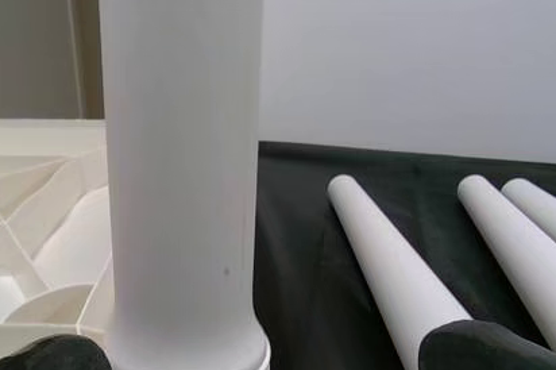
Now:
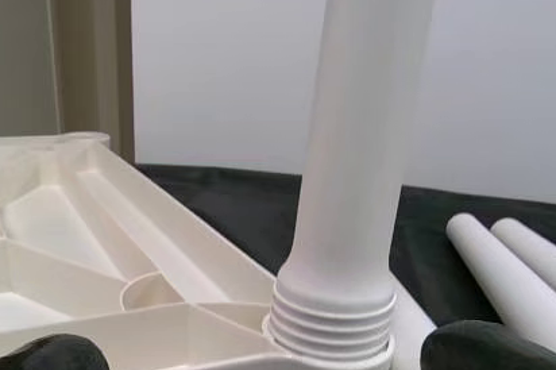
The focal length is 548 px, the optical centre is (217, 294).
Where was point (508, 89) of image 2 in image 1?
[524, 47]
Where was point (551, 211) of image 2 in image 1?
out of view
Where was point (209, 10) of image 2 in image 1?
out of view
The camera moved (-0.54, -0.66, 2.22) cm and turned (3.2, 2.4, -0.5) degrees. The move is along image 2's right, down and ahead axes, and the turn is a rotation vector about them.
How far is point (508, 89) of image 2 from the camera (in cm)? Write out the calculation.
Match in image 1: (524, 47)
Lens distortion: small
With the camera's turn undone = (524, 47) rotated by (-3.2, -2.4, 0.5) degrees = (490, 90)
Shift in x = 490 - 508 = -18 px
Pixels from centre = 490 - 217 = 273 px
Depth = (focal length * move right - pixels from centre * move ahead) / shift = (548 * (-0.54) - 273 * 2.22) / (-18) = (-295.92 - 606.06) / (-18) = -901.98 / (-18) = 50.1 cm
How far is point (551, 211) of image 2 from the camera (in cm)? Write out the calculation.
Match in image 1: out of view, so can't triangulate
Depth by eye ~ 52.3 cm
